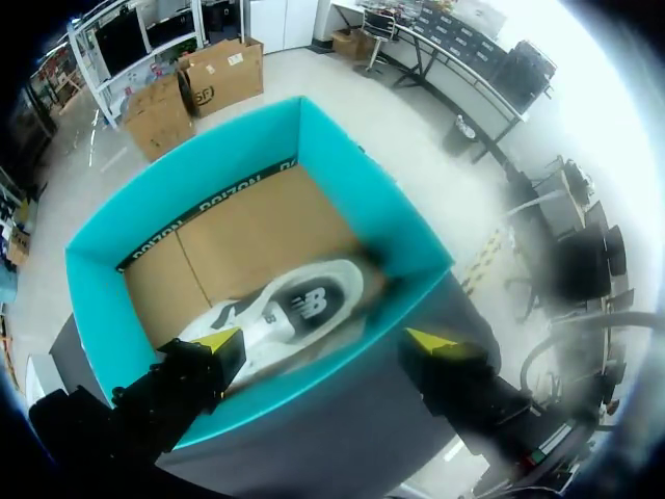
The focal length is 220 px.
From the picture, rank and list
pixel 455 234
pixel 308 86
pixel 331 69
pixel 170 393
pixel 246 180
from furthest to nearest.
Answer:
pixel 331 69 > pixel 308 86 > pixel 455 234 > pixel 246 180 > pixel 170 393

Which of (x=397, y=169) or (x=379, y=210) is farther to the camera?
(x=397, y=169)

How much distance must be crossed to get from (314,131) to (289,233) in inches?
6.32

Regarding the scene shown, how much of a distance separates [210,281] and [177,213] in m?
0.12

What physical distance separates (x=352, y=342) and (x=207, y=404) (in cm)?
15.7

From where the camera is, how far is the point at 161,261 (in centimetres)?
29.4

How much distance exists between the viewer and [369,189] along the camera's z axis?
0.26m

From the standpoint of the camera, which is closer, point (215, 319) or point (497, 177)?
point (215, 319)

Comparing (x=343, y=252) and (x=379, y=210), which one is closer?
(x=379, y=210)

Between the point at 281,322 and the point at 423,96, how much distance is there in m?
2.73

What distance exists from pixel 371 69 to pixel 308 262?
2.55 meters

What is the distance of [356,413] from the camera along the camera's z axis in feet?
0.92

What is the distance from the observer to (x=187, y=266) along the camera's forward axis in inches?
11.91

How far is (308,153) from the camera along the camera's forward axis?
0.33 metres

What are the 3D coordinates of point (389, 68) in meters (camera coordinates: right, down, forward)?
(0.807, -2.318, 1.978)

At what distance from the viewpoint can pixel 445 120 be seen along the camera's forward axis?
1.78m

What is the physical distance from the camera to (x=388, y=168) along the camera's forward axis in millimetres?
1428

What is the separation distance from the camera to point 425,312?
34.5cm

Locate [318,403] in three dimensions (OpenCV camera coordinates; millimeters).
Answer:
(-11, 234, 278)

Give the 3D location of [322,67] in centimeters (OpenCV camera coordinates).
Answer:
(-3.1, -196.6, 174.1)

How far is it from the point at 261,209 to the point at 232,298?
0.15 metres

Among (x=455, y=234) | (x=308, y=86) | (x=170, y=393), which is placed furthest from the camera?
(x=308, y=86)

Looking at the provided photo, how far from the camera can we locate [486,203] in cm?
151.8
